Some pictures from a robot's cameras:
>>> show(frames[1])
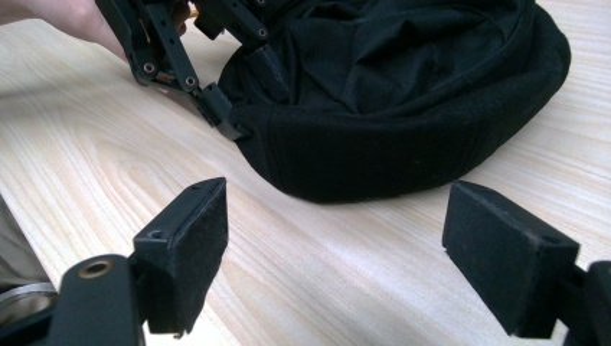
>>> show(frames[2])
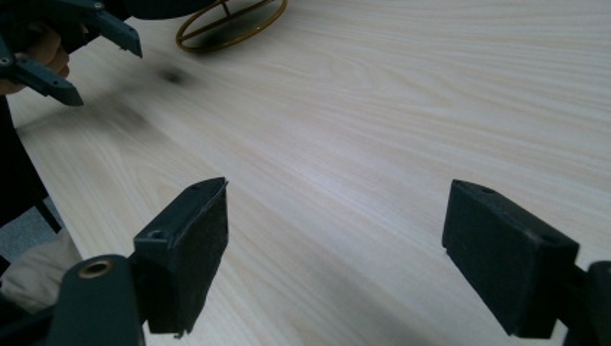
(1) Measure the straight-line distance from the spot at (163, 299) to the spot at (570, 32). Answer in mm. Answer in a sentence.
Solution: Going straight from the spot at (163, 299) to the spot at (570, 32) covers 303 millimeters.
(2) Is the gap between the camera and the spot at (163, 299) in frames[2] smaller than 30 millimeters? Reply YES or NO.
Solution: NO
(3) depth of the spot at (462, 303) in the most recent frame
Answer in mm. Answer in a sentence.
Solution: In camera coordinates, the spot at (462, 303) in the most recent frame has a depth of 138 millimeters.
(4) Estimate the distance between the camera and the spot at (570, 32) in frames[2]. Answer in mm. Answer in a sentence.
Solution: The distance from the camera to the spot at (570, 32) in frames[2] is 226 millimeters.
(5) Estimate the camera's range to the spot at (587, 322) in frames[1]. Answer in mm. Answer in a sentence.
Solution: The spot at (587, 322) in frames[1] sits 59 millimeters from the camera.
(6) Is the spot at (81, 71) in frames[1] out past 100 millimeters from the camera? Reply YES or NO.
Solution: YES
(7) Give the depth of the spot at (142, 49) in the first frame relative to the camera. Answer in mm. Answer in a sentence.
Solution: The spot at (142, 49) in the first frame lies at roughly 172 millimeters from the camera.
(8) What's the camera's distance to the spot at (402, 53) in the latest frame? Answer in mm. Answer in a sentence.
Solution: The spot at (402, 53) in the latest frame is at a depth of 266 millimeters.
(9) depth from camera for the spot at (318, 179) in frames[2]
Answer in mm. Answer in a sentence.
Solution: The distance between the lens and the spot at (318, 179) in frames[2] is 205 millimeters.
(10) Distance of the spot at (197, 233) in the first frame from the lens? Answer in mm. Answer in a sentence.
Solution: Measured from the camera, the spot at (197, 233) in the first frame is 74 millimeters away.
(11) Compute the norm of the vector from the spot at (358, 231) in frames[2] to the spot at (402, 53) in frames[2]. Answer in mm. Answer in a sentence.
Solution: In the real scene, the spot at (358, 231) in frames[2] and the spot at (402, 53) in frames[2] are separated by 171 millimeters, point to point.
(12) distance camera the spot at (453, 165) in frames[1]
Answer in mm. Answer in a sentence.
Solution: The camera depth at the spot at (453, 165) in frames[1] is 157 millimeters.
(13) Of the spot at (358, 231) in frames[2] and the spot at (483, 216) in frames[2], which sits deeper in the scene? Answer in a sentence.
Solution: Of the spot at (358, 231) in frames[2] and the spot at (483, 216) in frames[2], the one farther from the camera is the spot at (358, 231) in frames[2].
